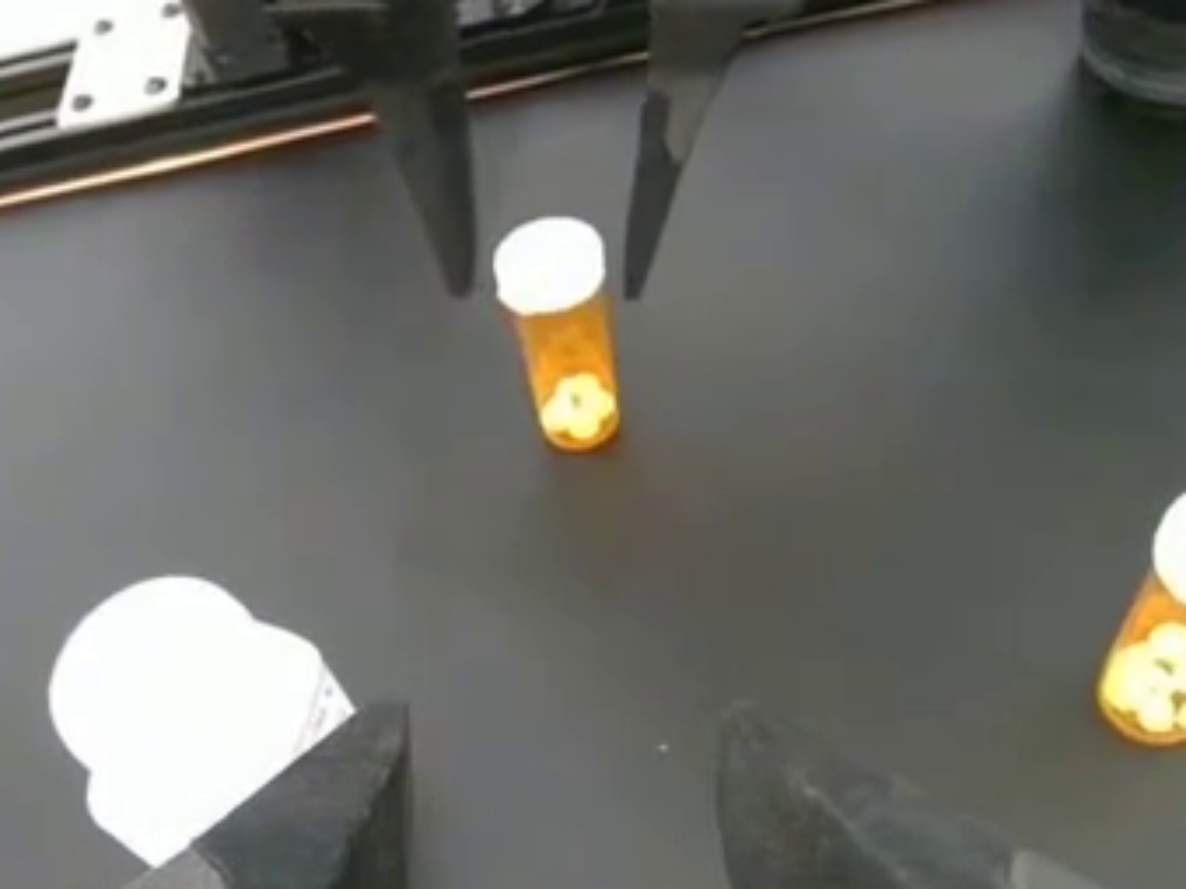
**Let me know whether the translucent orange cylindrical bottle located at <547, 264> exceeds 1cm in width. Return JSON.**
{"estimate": true}

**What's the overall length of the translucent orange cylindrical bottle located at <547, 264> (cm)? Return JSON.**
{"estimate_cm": 6.3}

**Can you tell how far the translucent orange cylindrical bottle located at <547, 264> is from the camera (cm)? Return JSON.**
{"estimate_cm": 27.4}

